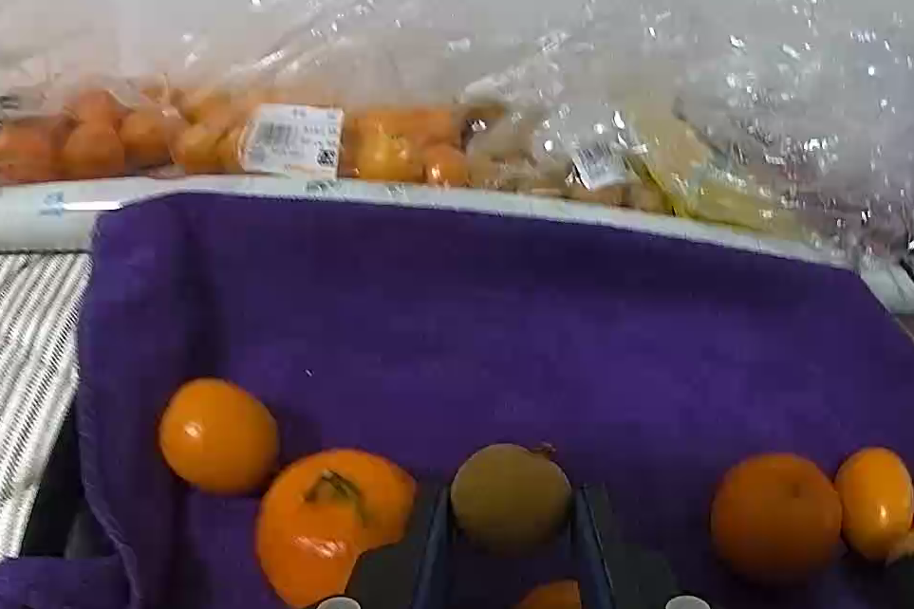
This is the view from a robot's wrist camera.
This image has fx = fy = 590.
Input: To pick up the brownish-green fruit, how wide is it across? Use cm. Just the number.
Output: 2.4
